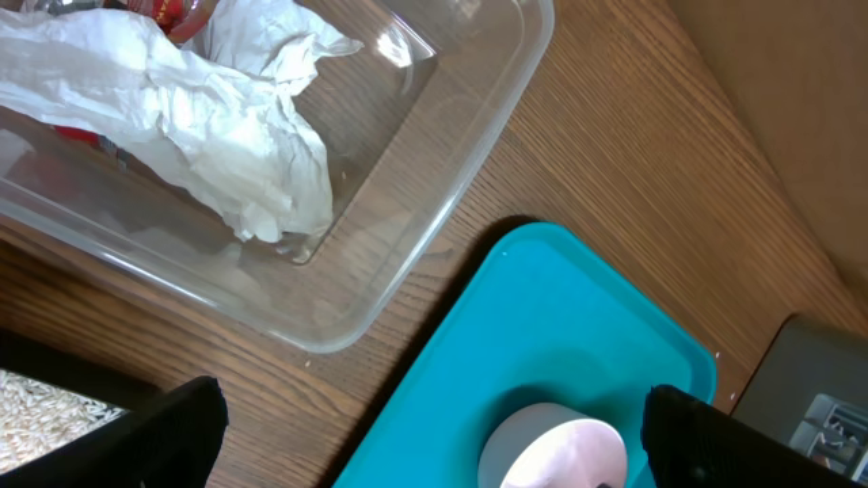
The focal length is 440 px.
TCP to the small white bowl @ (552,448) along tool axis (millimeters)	145
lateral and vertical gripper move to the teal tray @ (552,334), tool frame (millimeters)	right 94, down 144
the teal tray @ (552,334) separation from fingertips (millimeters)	272
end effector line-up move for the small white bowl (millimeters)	right 84, down 193
